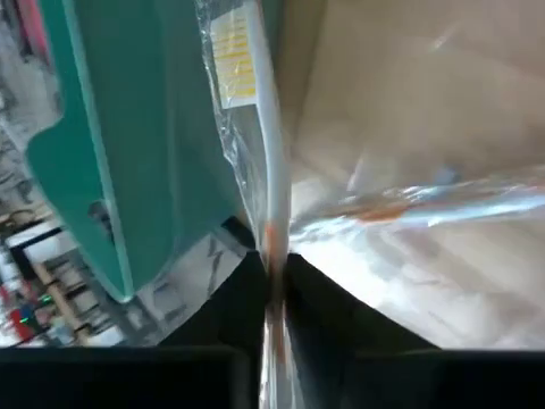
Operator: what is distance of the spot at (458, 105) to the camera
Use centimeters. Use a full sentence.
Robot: From the lens, the spot at (458, 105) is about 15.4 cm away.
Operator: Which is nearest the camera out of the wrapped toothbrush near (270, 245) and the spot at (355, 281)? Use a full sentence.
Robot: Weighing the wrapped toothbrush near (270, 245) against the spot at (355, 281) for camera distance, the nearer is the wrapped toothbrush near (270, 245).
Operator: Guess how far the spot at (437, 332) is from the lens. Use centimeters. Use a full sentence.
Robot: The range from the camera to the spot at (437, 332) is 21.3 cm.
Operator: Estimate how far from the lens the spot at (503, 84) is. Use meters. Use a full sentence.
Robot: The z-distance from the camera to the spot at (503, 84) is 0.140 m.
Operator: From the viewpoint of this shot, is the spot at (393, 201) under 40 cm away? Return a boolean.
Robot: true
